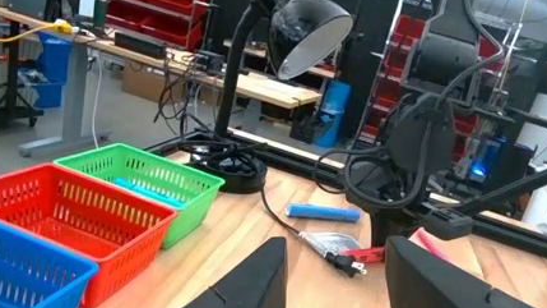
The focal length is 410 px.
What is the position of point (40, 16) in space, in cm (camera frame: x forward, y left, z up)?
(242.1, 128.2, 74.7)

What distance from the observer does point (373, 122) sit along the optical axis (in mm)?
4643

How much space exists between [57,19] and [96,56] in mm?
343

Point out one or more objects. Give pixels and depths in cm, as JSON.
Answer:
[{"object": "blue marker", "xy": [324, 211], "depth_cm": 60.4}]

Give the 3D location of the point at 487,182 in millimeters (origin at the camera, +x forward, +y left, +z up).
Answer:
(3890, -2102, -272)

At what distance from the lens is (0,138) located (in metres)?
2.728

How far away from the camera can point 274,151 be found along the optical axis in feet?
2.732

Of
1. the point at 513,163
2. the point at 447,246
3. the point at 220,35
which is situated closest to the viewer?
the point at 447,246

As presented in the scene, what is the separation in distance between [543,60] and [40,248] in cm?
465.9

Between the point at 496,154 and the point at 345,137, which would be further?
the point at 345,137

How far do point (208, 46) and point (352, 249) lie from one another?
493.5cm

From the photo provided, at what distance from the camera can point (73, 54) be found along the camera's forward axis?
2655mm

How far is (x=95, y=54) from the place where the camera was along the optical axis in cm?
271.2

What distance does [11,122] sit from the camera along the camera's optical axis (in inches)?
118.84

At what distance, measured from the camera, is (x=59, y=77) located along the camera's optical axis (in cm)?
344.5

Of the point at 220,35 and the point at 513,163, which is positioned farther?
the point at 220,35

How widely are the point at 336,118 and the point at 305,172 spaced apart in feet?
12.823

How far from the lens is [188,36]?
4.892 m
